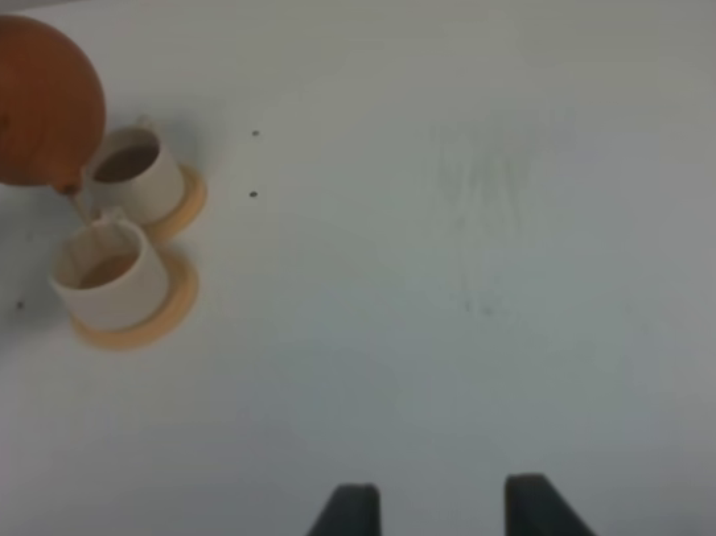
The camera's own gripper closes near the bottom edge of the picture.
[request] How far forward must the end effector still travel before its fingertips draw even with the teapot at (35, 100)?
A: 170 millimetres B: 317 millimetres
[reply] B
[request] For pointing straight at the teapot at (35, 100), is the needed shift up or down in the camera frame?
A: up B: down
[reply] A
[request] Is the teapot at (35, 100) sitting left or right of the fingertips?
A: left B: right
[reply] A
